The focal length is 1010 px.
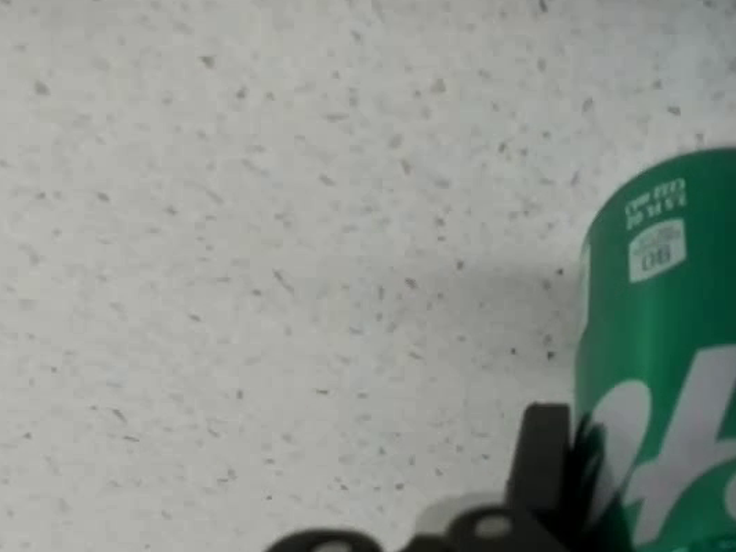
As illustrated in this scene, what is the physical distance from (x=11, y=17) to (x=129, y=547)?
0.530 feet

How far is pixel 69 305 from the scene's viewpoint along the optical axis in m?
0.246

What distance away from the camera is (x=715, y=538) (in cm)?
11.5

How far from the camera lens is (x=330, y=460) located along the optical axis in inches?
10.26

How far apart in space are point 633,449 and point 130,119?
0.401 feet

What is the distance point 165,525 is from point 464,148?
0.510 ft

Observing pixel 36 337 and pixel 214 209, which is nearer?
pixel 214 209

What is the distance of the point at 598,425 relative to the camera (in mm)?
146

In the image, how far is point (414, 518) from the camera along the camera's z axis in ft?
0.882

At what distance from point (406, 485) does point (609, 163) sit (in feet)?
0.363

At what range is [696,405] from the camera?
0.433 ft

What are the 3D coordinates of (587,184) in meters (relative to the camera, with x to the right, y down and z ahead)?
(0.042, -0.018, 0.193)

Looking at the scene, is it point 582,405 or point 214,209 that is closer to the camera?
point 582,405

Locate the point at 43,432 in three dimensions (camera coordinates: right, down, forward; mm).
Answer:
(-82, 41, 277)

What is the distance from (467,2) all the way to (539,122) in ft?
0.083

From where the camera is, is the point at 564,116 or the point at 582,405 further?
the point at 564,116

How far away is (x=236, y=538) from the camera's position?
0.954 feet

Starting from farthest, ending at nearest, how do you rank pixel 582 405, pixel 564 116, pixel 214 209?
1. pixel 214 209
2. pixel 564 116
3. pixel 582 405

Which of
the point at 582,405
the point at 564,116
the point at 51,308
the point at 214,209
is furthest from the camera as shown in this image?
the point at 51,308

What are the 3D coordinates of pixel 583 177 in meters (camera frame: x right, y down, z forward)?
(0.041, -0.019, 0.192)

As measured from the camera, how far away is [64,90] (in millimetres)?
209

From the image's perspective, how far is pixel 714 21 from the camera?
0.166 m
